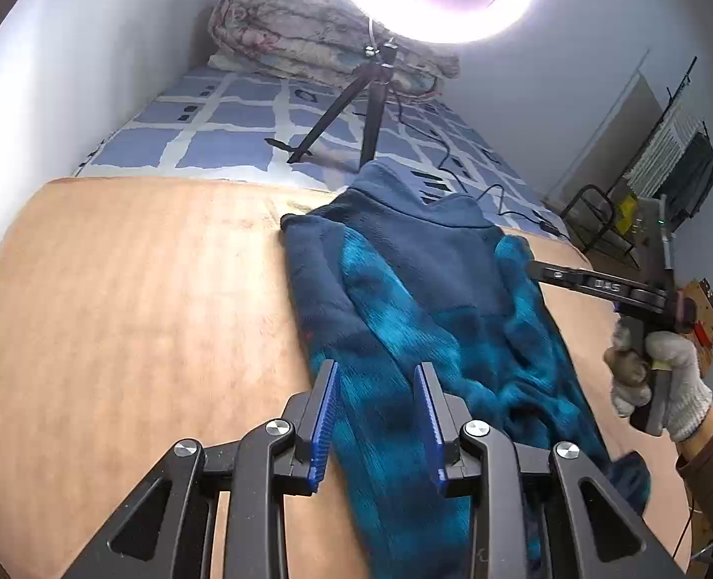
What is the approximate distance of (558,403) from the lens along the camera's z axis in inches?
7.53

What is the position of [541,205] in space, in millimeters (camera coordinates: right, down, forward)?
(515, -240, 727)

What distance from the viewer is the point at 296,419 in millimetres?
83

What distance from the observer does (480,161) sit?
2.478ft

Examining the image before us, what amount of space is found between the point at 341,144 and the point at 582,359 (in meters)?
0.523

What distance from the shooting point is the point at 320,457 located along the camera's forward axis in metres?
0.073

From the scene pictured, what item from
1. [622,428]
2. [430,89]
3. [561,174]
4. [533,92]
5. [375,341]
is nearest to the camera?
[375,341]

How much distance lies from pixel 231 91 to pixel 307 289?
62.4 centimetres

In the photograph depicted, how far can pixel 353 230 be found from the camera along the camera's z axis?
258 millimetres

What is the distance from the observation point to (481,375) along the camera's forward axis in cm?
20.8

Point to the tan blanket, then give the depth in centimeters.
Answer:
(149, 301), 19.7 centimeters

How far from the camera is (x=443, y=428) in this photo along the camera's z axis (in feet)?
0.254

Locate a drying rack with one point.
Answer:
(673, 142)

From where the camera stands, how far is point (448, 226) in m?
0.320

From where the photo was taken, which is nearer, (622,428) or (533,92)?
(622,428)

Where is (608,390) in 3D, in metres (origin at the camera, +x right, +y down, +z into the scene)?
(0.365, 0.147, 0.318)

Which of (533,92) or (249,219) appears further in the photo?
(533,92)

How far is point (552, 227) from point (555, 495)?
76.7 centimetres

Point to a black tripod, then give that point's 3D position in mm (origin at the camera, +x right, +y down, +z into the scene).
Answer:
(373,107), at (19, -226, 333)

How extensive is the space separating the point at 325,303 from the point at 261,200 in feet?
0.546
